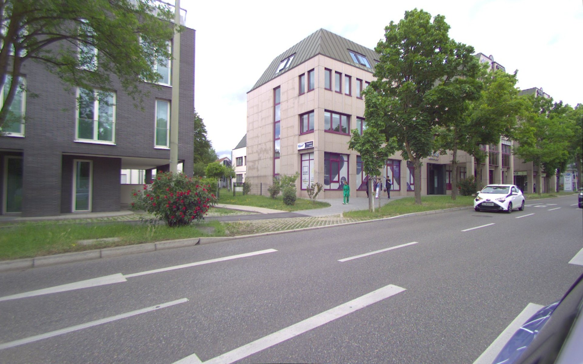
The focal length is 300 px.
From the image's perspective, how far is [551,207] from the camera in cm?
1778

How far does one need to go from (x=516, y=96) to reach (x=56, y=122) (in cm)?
2858

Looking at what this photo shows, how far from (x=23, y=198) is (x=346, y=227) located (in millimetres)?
13992

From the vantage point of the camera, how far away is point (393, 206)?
16.3 metres

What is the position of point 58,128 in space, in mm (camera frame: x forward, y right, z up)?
(14064, -10679, 2268)

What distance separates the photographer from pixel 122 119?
51.2 ft

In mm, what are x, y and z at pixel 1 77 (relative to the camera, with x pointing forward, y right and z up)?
(6450, -6119, 2083)

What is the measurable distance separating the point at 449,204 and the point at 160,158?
1676cm

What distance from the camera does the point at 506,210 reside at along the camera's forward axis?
15.9 meters

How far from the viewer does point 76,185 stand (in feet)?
51.8

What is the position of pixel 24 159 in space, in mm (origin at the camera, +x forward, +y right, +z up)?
(13298, -11605, 812)

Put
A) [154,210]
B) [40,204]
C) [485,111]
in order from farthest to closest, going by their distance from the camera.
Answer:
[485,111]
[40,204]
[154,210]

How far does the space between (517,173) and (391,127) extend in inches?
1561

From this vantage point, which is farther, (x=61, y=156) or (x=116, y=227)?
(x=61, y=156)

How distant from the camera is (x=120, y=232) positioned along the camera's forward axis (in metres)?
7.43

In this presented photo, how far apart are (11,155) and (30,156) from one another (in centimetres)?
181

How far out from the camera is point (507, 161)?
36990mm

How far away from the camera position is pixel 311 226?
960cm

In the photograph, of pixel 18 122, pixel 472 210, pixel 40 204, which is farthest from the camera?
pixel 472 210

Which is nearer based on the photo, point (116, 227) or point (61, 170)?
point (116, 227)

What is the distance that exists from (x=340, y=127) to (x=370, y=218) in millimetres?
14578

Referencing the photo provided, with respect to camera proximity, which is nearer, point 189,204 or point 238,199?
point 189,204

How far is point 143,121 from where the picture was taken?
1619 cm
